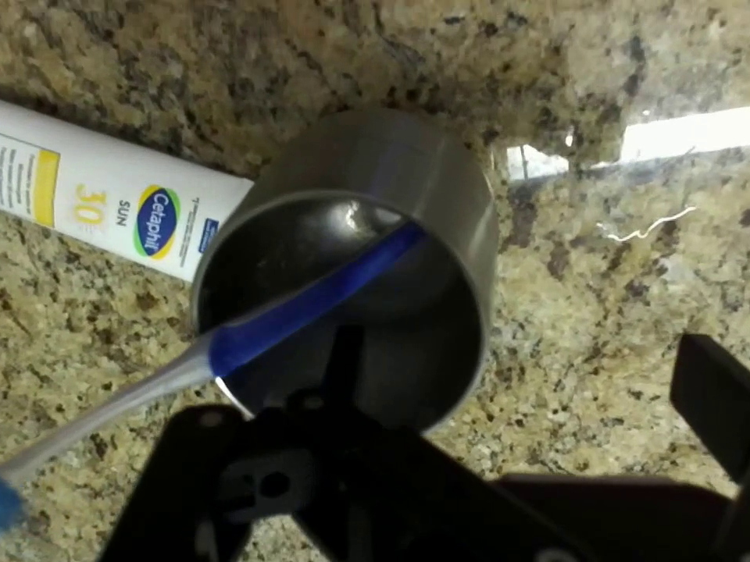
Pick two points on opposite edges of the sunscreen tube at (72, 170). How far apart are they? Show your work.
Real span ≈ 4.7 cm
Endpoints: (53, 229), (86, 129)
Span in the image = √((86 - 53)² + (229 - 129)²) = 105 px
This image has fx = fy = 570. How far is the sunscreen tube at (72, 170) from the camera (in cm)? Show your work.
Distance = focal length × real span / span in the image = 570 × 4.7 / 105 = 25.5 cm
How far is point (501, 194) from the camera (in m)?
0.240
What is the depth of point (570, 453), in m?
0.301
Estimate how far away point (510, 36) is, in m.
0.211
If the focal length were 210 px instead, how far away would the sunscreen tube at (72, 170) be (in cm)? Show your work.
Distance = focal length × real span / span in the image = 210 × 4.7 / 105 = 9.4 cm
